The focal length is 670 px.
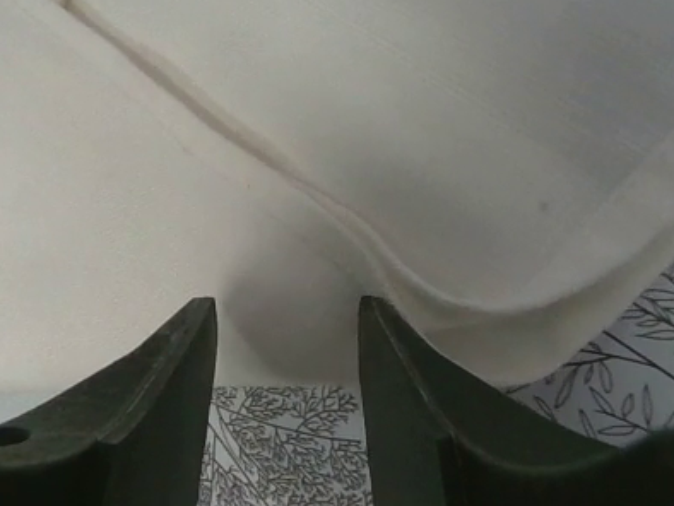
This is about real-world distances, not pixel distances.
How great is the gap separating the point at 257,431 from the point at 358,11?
4.26 inches

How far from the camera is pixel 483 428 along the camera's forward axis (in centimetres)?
7.9

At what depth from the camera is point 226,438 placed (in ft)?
0.602

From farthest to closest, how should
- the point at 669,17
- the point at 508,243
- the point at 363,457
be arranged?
1. the point at 363,457
2. the point at 508,243
3. the point at 669,17

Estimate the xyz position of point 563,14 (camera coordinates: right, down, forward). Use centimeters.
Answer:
(4.1, -4.4, 12.3)

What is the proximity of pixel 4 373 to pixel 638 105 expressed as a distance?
197mm

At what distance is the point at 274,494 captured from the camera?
17.9 centimetres

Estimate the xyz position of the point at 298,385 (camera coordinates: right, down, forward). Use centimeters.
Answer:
(-1.0, 3.3, 16.8)

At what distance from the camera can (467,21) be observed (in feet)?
0.431

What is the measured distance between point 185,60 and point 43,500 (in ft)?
0.445

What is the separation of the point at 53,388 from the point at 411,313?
13.0cm

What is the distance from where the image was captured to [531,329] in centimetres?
13.6

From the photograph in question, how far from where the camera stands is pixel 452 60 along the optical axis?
134mm

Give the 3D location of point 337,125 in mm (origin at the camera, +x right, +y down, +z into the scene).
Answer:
(0, -28, 149)

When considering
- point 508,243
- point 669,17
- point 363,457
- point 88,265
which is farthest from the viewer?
point 88,265

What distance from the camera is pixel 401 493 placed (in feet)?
0.301

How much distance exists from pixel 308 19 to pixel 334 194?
0.129 ft

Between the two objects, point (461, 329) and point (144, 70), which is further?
point (144, 70)

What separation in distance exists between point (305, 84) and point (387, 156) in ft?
0.084

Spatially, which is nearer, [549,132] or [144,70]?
[549,132]

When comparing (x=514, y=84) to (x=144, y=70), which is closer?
(x=514, y=84)

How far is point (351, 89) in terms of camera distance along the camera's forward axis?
14.6cm

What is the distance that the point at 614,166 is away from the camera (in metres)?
0.125
